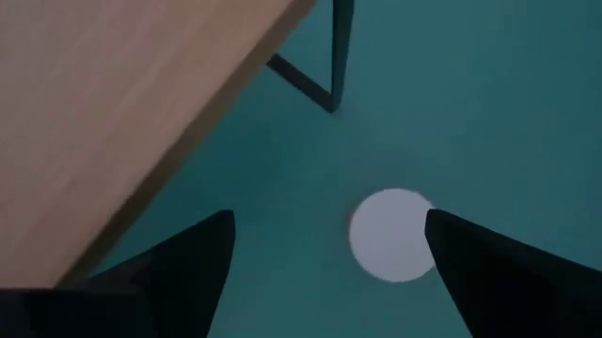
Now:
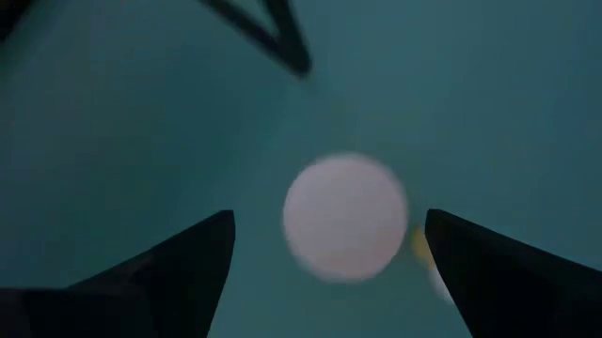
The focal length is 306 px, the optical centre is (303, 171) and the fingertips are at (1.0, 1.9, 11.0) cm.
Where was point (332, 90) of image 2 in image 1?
[363, 125]
